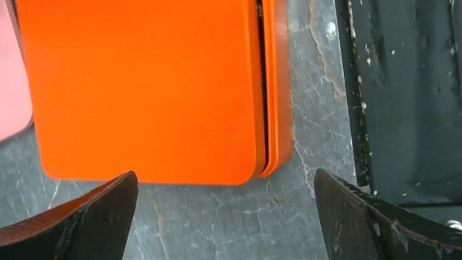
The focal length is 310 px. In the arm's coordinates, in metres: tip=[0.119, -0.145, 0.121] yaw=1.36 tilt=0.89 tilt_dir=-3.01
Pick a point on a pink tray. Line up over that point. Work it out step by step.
Pink tray: at (1, 108)
Where the gripper would land: (250, 168)
Offset right in the picture ≈ -0.335 m
Offset up in the picture ≈ 0.045 m
Picture right, in the arm's axes = (cos(yaw), sin(yaw)) = (cos(1.36), sin(1.36)) = (0.209, 0.978)
Picture up, in the arm's axes = (-sin(yaw), cos(yaw)) = (-0.978, 0.209)
Move = offset right * picture right + offset up * picture up = -0.335 * (0.209, 0.978) + 0.045 * (-0.978, 0.209) = (-0.114, -0.318) m
Goal = tip + move = (0.119, -0.145) + (-0.114, -0.318) = (0.005, -0.463) m
Length of the move = sqrt((-0.114)^2 + (-0.318)^2) = 0.338 m
Lined up to begin with (within 0.02 m)? 0.338 >= 0.02, so no
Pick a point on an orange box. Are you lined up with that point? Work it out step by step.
Orange box: at (146, 41)
Where the gripper would land: (250, 168)
Offset right in the picture ≈ -0.073 m
Offset up in the picture ≈ 0.080 m
Picture right, in the arm's axes = (cos(yaw), sin(yaw)) = (cos(1.36), sin(1.36)) = (0.209, 0.978)
Picture up, in the arm's axes = (-sin(yaw), cos(yaw)) = (-0.978, 0.209)
Move = offset right * picture right + offset up * picture up = -0.073 * (0.209, 0.978) + 0.080 * (-0.978, 0.209) = (-0.093, -0.055) m
Goal = tip + move = (0.119, -0.145) + (-0.093, -0.055) = (0.026, -0.200) m
Length of the move = sqrt((-0.093)^2 + (-0.055)^2) = 0.108 m
Lined up (within 0.02 m)? 0.108 >= 0.02, so no
